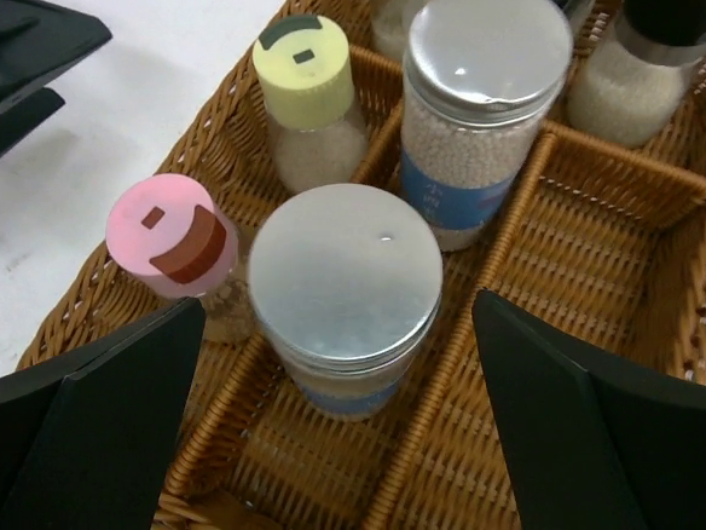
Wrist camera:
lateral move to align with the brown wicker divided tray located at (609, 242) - Right by 0.164 m
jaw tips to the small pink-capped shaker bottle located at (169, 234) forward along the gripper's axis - 0.046 m
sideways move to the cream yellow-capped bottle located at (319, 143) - Left by 0.012 m
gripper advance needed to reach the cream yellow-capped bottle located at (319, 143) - 0.126 m
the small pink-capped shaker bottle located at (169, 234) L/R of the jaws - Left
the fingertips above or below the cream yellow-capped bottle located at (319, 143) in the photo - Below
